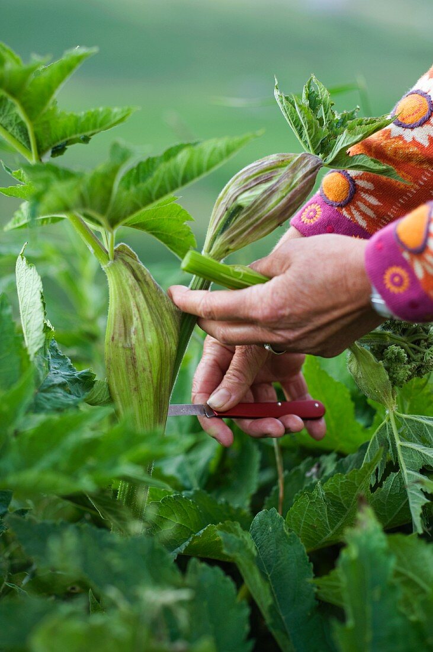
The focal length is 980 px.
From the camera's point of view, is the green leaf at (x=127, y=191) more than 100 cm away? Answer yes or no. no
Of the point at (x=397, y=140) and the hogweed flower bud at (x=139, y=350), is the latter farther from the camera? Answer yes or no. no
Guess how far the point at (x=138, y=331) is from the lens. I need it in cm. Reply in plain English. Seen from the camera, the point at (x=138, y=331) lies at a depth of 82.1 cm.
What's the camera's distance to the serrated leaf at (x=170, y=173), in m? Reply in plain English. The serrated leaf at (x=170, y=173) sits 0.750 m from the camera.
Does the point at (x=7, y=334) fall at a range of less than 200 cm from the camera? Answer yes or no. yes
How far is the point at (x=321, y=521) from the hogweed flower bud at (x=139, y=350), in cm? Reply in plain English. Measured in 3D, the distance from the point at (x=321, y=521) to the hogweed flower bud at (x=139, y=350) is 22.2 cm.
